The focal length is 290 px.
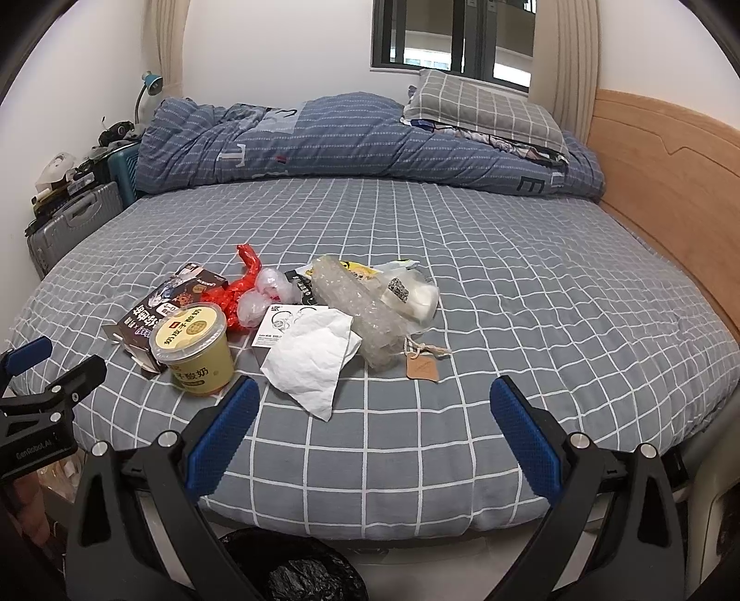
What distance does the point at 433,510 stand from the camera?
19.3 cm

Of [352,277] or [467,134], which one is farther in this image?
[467,134]

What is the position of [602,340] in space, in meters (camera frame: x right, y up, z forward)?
(0.330, -0.058, 0.316)

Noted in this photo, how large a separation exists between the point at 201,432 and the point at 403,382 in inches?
9.02

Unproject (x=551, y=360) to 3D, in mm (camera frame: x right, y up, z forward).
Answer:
(223, -76, 310)

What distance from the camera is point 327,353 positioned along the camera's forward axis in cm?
25.4

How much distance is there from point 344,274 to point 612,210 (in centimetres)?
126.5

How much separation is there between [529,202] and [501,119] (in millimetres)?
336

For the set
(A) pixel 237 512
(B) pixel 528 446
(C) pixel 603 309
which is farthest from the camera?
(C) pixel 603 309

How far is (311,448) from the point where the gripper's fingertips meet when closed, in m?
0.138

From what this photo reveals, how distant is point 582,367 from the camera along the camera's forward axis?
0.289 m

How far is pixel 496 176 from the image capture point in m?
0.873

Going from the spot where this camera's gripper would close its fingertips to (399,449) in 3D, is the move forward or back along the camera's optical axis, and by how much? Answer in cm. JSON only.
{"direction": "forward", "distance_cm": 9.4}

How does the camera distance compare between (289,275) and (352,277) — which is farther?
(289,275)

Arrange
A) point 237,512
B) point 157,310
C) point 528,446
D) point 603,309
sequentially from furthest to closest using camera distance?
point 603,309 → point 157,310 → point 237,512 → point 528,446

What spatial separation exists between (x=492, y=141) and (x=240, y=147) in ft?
3.014

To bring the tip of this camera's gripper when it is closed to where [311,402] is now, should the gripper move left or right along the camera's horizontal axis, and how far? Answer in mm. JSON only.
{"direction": "left", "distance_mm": 59}

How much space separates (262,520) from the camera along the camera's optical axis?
18.6 centimetres

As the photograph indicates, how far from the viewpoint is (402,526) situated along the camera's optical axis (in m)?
0.191

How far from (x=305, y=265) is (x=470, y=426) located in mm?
343

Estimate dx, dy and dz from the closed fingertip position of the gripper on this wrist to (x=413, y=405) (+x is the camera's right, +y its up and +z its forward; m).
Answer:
(0.033, -0.062, 0.126)

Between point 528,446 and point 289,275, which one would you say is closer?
point 528,446

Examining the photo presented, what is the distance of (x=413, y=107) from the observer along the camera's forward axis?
870mm

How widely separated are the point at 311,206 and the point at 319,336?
1.742ft

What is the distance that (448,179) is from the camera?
2.960 ft

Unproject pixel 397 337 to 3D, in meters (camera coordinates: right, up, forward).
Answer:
(0.021, -0.037, 0.285)

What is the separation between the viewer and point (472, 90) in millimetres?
901
